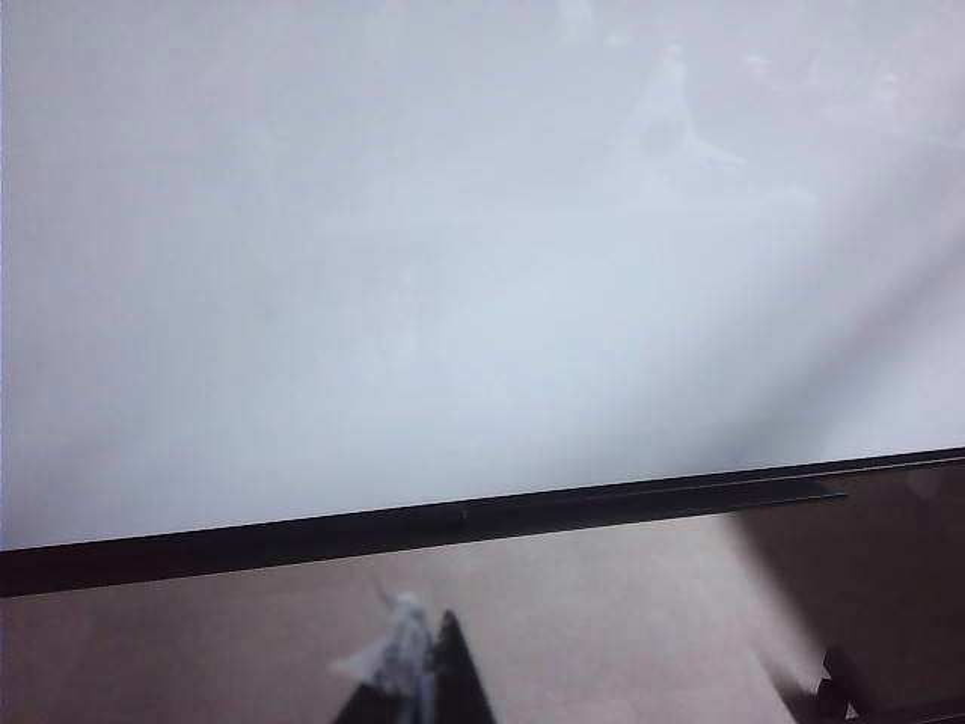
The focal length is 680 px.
How far left or right of the fingertips is the whiteboard seen at (379, 270)?
left: 5.9cm
Would the gripper still be short of the whiteboard seen at (379, 270) after advancing 60cm in the direction it points? Return a boolean.
false
